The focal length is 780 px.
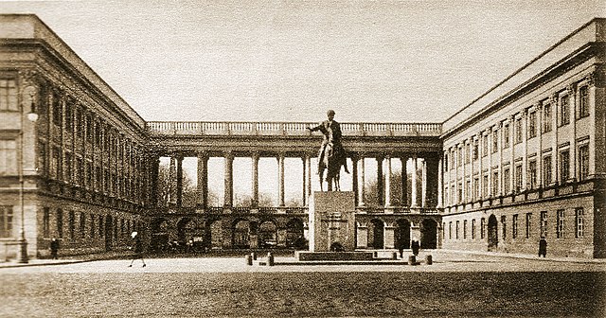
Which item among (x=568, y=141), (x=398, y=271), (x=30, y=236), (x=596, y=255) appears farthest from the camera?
(x=568, y=141)

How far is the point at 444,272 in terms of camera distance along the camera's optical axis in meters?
32.0

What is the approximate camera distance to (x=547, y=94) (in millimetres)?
52188

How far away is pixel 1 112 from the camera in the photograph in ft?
76.5

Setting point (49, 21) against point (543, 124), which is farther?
point (543, 124)

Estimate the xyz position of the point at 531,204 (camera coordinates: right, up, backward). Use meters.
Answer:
(15.78, -3.17, -53.69)

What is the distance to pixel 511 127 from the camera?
203 ft

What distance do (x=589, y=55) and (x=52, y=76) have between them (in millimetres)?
28514

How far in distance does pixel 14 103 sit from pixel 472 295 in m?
15.2

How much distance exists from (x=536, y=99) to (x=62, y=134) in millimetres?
35052

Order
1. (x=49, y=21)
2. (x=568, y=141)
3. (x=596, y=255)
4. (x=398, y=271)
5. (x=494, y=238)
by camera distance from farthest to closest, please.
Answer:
(x=494, y=238), (x=568, y=141), (x=596, y=255), (x=398, y=271), (x=49, y=21)

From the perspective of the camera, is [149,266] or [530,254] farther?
[530,254]

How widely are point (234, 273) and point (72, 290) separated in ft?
33.9

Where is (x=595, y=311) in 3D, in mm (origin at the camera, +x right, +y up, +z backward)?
(6278, -3287, -16719)

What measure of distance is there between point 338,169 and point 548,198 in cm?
1896

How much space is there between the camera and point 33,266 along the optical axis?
81.4 ft

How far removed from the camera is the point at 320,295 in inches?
812

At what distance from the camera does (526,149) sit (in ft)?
186

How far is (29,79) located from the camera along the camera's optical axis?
86.8 ft

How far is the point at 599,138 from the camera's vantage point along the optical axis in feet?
129

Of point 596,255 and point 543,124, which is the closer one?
point 596,255

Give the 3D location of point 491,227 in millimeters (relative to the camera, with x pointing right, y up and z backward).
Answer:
(16315, -5929, -67188)

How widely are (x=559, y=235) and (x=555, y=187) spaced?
3121 millimetres
